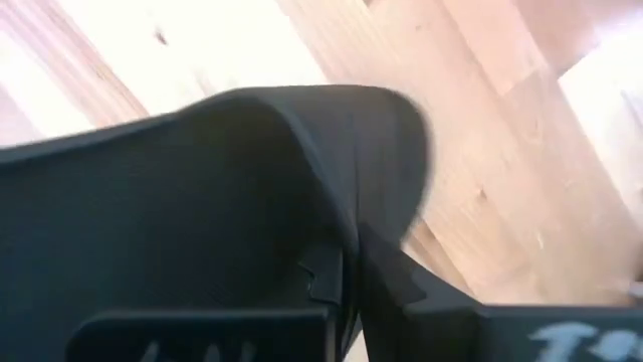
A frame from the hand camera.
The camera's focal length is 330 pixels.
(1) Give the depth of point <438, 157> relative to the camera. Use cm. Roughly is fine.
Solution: 21cm.
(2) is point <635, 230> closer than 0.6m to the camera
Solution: Yes.
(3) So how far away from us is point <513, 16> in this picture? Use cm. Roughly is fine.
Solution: 22cm.
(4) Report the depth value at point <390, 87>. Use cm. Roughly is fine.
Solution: 20cm.
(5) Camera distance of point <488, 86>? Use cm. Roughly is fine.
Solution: 22cm.
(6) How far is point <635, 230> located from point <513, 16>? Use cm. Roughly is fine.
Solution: 19cm.
